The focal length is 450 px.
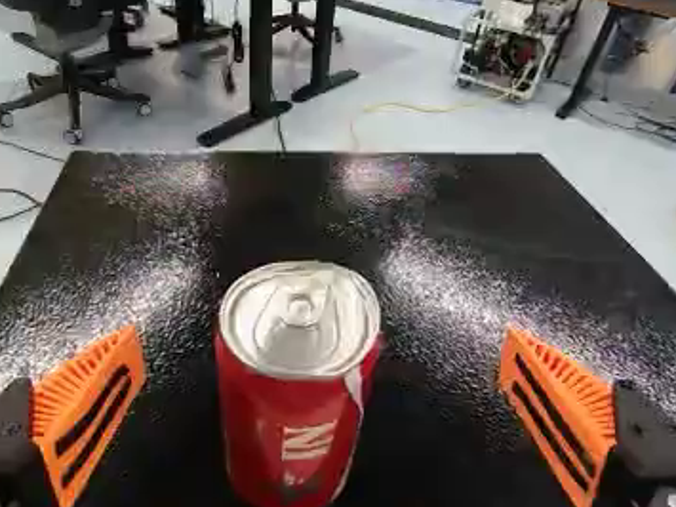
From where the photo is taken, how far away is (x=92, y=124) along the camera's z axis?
2.00 m

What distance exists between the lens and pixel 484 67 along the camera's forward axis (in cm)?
277.3

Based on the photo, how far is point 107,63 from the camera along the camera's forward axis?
94.92 inches

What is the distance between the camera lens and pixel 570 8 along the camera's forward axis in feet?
8.77

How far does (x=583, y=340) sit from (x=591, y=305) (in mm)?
37

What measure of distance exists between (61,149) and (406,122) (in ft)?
5.39

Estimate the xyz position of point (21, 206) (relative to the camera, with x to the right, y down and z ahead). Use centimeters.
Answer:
(-109.1, -16.1, 152.2)

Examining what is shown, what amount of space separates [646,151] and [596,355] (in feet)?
8.95

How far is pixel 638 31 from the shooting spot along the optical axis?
9.101 feet

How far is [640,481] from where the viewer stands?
11.4cm

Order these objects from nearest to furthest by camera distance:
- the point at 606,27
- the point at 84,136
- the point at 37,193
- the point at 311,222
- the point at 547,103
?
the point at 311,222 → the point at 37,193 → the point at 84,136 → the point at 606,27 → the point at 547,103

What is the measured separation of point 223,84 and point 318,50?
56.4 centimetres

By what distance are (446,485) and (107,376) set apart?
0.17 meters

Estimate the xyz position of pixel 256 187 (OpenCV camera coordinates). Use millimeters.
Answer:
(-72, -57, 394)

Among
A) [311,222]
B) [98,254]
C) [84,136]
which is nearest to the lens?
[98,254]

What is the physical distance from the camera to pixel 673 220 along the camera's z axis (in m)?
1.99

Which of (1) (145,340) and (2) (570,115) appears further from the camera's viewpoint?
(2) (570,115)

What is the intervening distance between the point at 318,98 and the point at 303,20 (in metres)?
0.94

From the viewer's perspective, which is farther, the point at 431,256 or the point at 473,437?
the point at 431,256

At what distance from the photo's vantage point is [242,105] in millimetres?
2347

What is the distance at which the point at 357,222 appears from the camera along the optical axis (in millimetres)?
375

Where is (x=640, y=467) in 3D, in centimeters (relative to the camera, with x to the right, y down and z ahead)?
(7.5, 5.3, 11.6)

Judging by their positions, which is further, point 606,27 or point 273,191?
point 606,27
